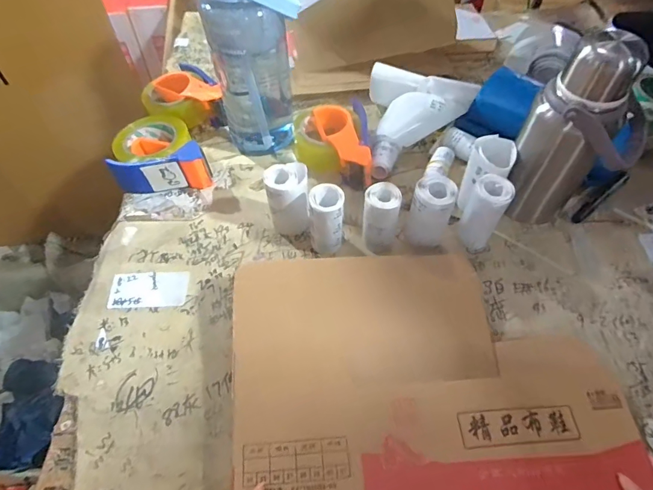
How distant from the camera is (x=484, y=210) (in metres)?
0.505

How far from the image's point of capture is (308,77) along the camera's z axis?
0.760 m

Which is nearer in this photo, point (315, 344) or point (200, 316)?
point (315, 344)

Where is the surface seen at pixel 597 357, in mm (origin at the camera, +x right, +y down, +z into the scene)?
(321, 134, 493)

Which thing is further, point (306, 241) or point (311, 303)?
point (306, 241)

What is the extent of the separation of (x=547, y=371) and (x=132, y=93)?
795 mm

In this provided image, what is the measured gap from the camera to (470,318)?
48.4 cm

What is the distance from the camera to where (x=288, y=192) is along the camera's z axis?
1.674 ft

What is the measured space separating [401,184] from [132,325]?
43.3 centimetres

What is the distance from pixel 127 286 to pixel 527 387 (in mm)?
504

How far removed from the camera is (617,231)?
59.0 centimetres

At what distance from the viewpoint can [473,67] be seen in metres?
0.821

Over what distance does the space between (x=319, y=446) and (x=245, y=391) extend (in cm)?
9.1

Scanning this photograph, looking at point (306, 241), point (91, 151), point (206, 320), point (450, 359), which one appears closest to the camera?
point (450, 359)

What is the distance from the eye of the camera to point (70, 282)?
0.817 metres

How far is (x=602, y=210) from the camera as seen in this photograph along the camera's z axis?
60.8cm

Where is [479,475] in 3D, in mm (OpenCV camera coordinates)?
(144, 218, 390)

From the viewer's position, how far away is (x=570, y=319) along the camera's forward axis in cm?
51.8

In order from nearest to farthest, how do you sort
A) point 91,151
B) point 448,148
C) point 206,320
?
point 206,320, point 448,148, point 91,151

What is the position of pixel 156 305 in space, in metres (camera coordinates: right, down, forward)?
(-0.221, 0.079, 0.524)

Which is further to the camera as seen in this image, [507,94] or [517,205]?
[507,94]

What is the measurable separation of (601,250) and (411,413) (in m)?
0.368

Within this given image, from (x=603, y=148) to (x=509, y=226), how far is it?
0.546ft
